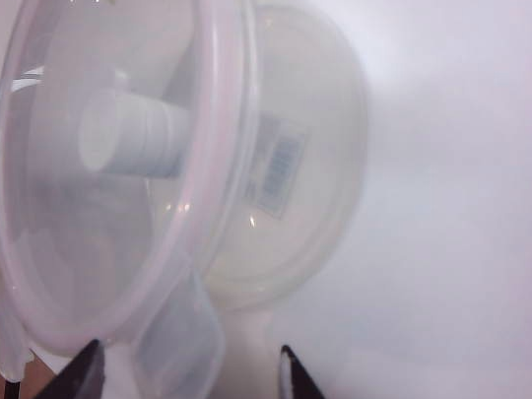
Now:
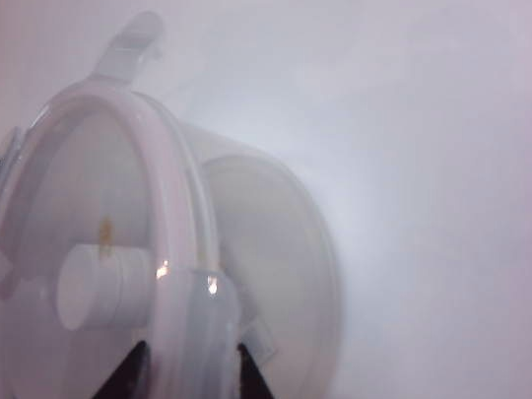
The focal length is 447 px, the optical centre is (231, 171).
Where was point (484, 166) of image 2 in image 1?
[501, 59]
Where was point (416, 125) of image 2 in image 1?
[429, 26]
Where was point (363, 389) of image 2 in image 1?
[375, 292]
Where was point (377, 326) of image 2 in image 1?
[390, 231]
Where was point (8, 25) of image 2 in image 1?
out of view
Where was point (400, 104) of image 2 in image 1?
[412, 7]
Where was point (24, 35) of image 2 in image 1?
out of view
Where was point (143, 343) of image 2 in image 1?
on the gripper
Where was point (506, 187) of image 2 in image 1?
[524, 78]
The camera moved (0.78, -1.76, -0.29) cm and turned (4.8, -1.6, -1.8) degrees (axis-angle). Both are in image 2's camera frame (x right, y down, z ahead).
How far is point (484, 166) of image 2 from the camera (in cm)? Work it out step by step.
In image 1: (501, 59)
Lens distortion: small
Corrected for the turn = (501, 59) rotated by (-4.8, 1.6, 1.8) degrees = (516, 105)
Shift in y = 105 - 166 = -61 px
Pixels from centre = 105 - 171 = -66 px
Depth = (focal length * move down - pixels from centre * move ahead) / shift = (447 * (-1.76) - (-66) * (-0.29)) / (-61) = (-786.72 - 19.14) / (-61) = -805.86 / (-61) = 13.2 cm
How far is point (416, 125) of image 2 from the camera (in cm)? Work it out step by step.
In image 1: (429, 26)
Lens distortion: small
Corrected for the turn = (429, 26) rotated by (-4.8, 1.6, 1.8) degrees = (443, 71)
Shift in y = 71 - 125 = -54 px
Pixels from centre = 71 - 171 = -100 px
Depth = (focal length * move down - pixels from centre * move ahead) / shift = (447 * (-1.76) - (-100) * (-0.29)) / (-54) = (-786.72 - 29) / (-54) = -815.72 / (-54) = 15.1 cm
